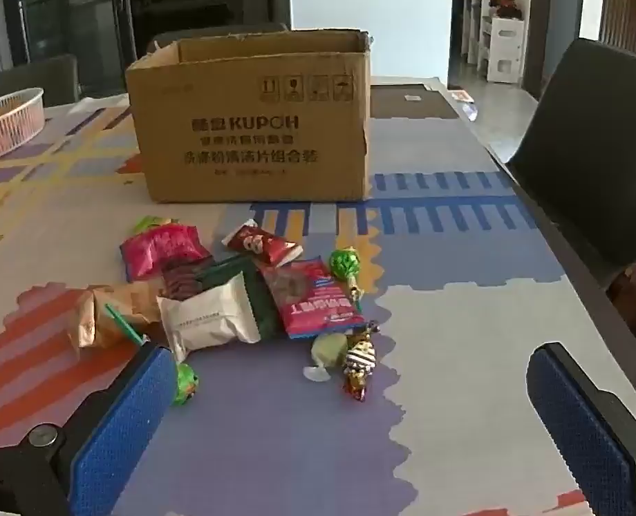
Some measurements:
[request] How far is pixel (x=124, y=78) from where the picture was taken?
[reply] 1.655 m
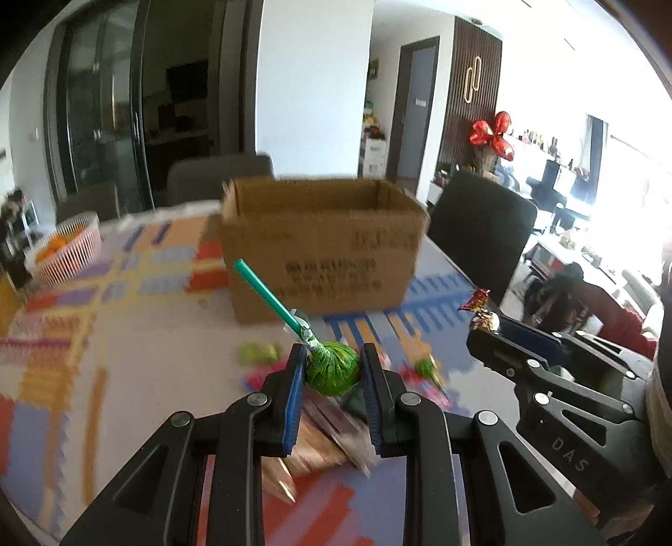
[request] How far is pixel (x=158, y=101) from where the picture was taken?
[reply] 2.169 m
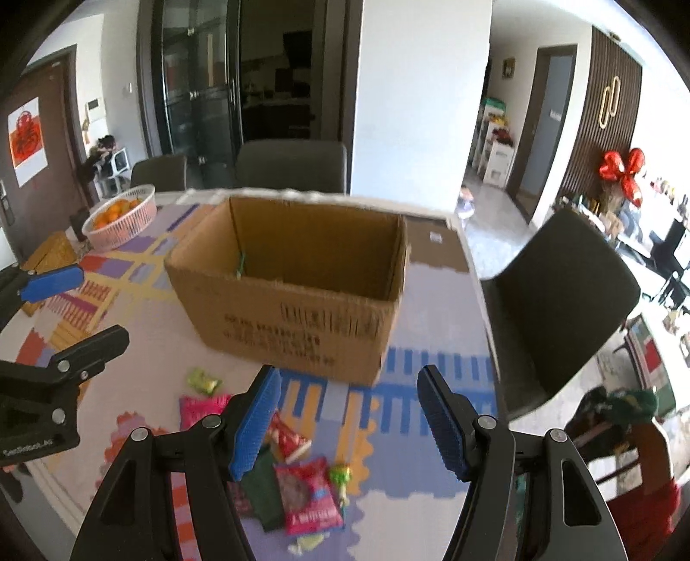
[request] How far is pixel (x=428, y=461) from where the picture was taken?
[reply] 0.237 m
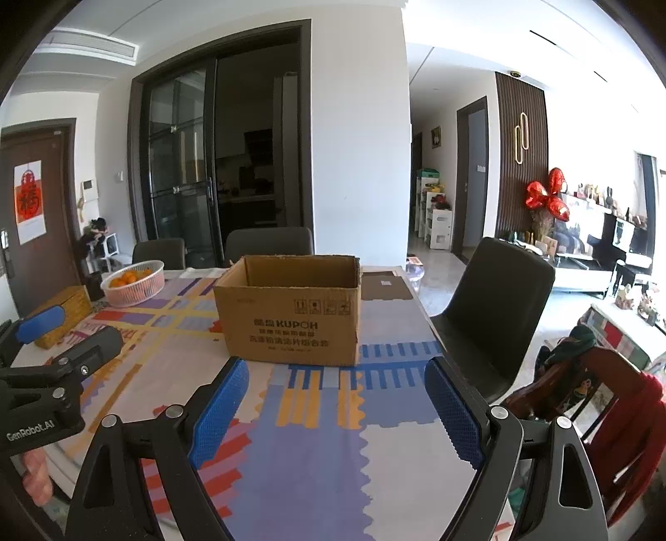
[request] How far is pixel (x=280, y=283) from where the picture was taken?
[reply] 0.508 m
